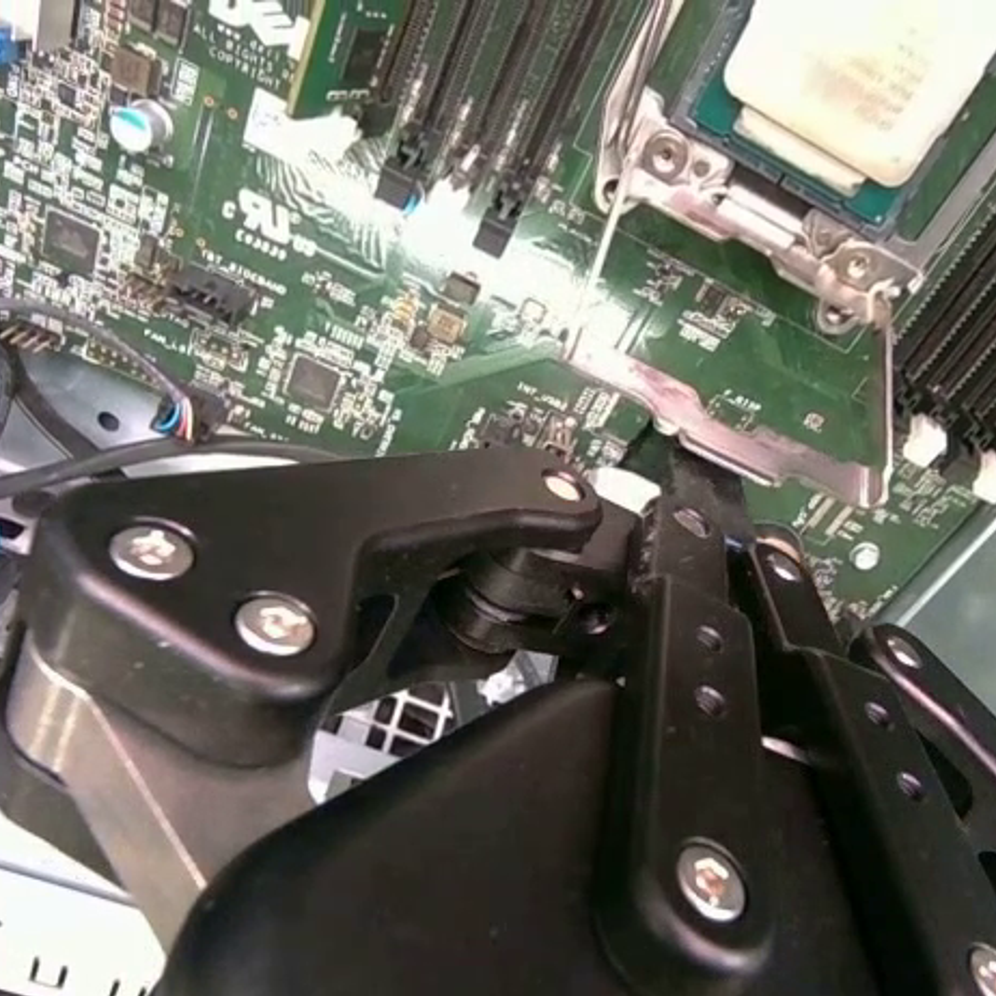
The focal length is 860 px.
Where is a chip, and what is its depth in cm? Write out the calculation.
Pixel: (70, 246)
Endpoints: (63, 271), (76, 218)
Apparent span = sqrt((76 - 63)^2 + (271 - 218)^2) = 55 px
Physical span: about 1.3 cm
Depth = focal length * physical span / apparent span = 860 * 1.3 / 55 = 20.3 cm
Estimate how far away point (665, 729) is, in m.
0.077
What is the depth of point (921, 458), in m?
0.191
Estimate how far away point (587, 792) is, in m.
0.074
